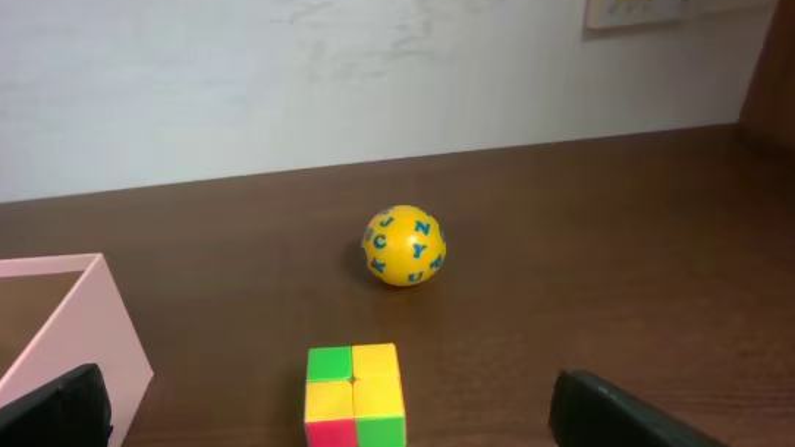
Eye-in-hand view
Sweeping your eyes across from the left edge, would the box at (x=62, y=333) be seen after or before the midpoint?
Before.
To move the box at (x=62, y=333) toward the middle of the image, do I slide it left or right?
Right.
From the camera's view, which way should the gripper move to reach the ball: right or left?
Right.
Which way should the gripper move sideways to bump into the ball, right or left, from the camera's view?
Right.
